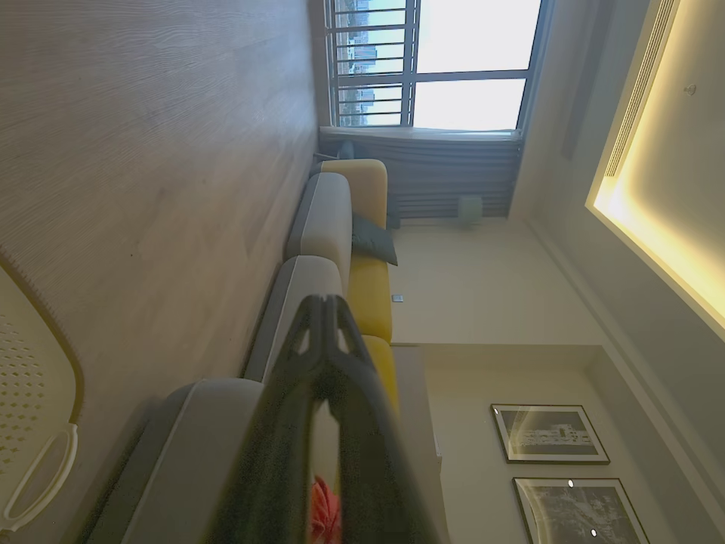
How much further away from here is the spot at pixel column 317, row 137 than the spot at pixel column 516, row 477 in metres?
1.08 m
am i right that the spot at pixel column 656, row 159 is further from camera than the spot at pixel column 475, row 465
(Y/N)
Y
Could you estimate how far the spot at pixel column 70, row 65 is from the camera in metres?
0.56 m
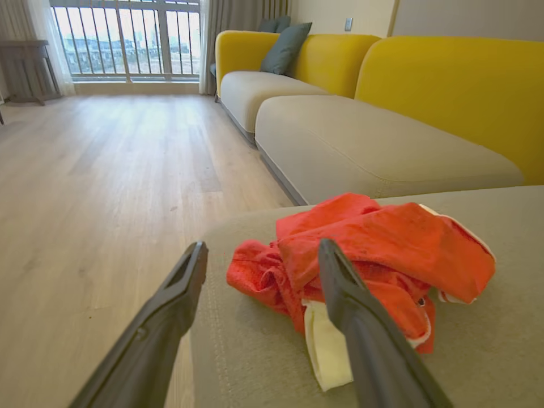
How much further away from here is the teal pillow @ column 287, row 45 than the spot at pixel column 309, row 374 in metres?
2.13 m
am i right that the spot at pixel column 120, row 101 is further from camera than the spot at pixel column 105, row 165
(Y/N)
Y
Could you estimate how far the spot at pixel column 213, row 24 is from the camera in metres?
3.27 m
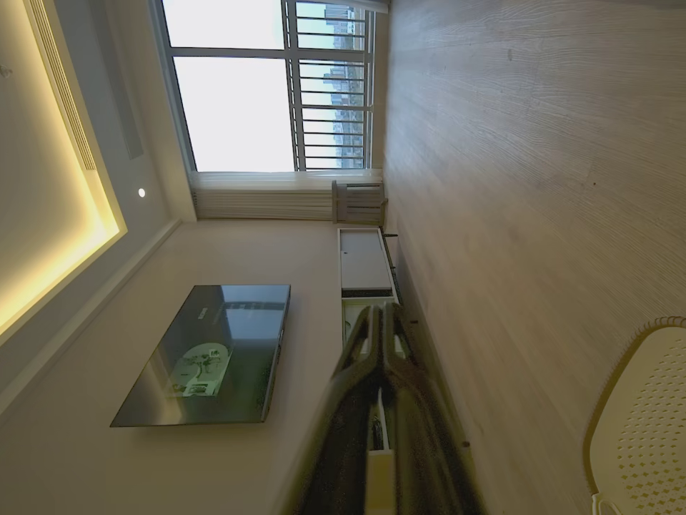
How much further away from here is the spot at pixel column 382, row 280 than the spot at pixel column 666, row 355 in metres?
1.88 m
am i right that the spot at pixel column 517, row 328 is further from camera than the dark television @ column 215, row 350
(Y/N)
N
Could you estimate how far the spot at pixel column 137, row 352 is from the camera in metres?
2.44 m
